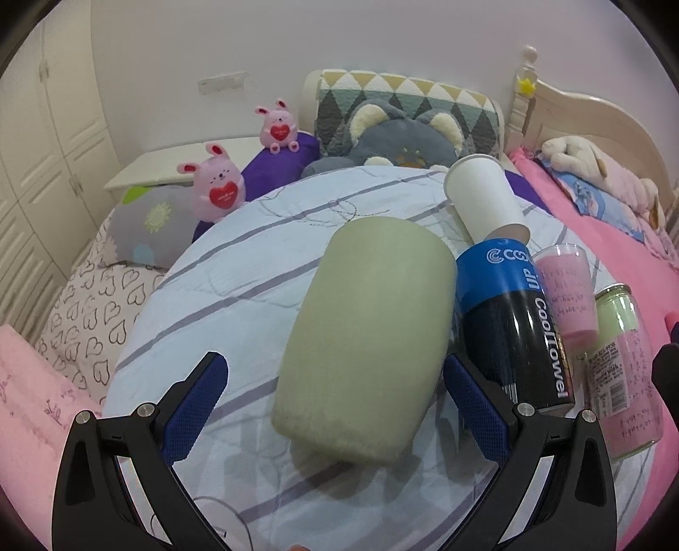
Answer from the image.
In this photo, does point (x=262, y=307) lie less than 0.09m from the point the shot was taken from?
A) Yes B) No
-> B
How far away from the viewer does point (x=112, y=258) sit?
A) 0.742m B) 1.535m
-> A
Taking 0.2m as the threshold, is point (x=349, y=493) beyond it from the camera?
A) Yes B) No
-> B
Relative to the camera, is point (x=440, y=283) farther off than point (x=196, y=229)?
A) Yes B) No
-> B
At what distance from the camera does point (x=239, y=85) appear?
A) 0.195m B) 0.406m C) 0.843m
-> C
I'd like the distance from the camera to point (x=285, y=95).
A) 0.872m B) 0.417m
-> A
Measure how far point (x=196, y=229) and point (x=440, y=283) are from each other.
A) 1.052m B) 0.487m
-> B
